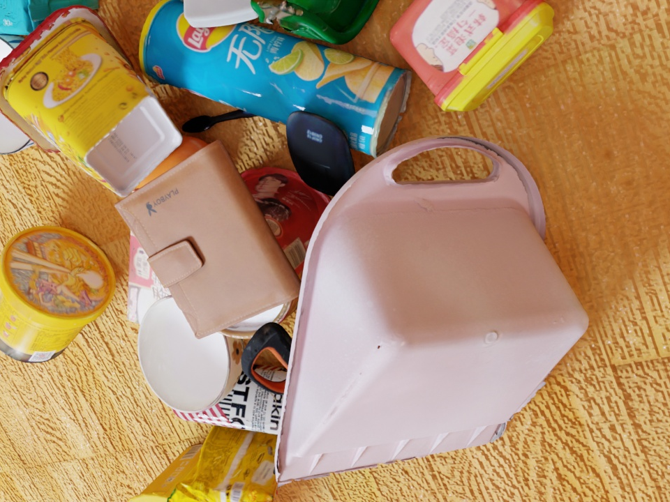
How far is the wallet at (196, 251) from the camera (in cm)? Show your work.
Endpoints: (168, 171), (256, 317)
Actual size ≈ 13.2 cm
Size in pixels = √((256 − 168)² + (317 − 171)²) = 170 px
Focal length ≈ 640 px
Depth = focal length × actual size ÷ size in pixels = 640 × 13.2 ÷ 170 = 49.7 cm
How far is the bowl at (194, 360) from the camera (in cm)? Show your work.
Endpoints: (138, 328), (233, 388)
Actual size ≈ 10.9 cm
Size in pixels = √((233 − 138)² + (388 − 328)²) = 112 px
Depth = focal length × actual size ÷ size in pixels = 640 × 10.9 ÷ 112 = 62.3 cm
